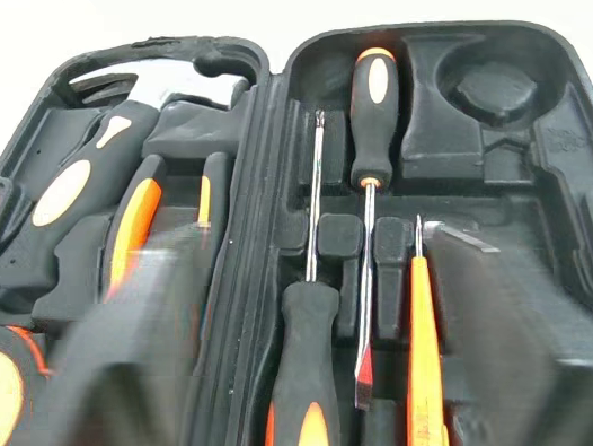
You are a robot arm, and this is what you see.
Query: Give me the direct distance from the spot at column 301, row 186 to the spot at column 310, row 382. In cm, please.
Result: about 8.9 centimeters
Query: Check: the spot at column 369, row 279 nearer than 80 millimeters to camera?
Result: no
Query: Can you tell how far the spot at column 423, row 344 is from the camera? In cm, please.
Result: about 15.6 centimeters
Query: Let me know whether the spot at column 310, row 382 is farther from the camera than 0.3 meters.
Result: no
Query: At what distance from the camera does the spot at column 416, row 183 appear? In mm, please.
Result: about 199 millimeters
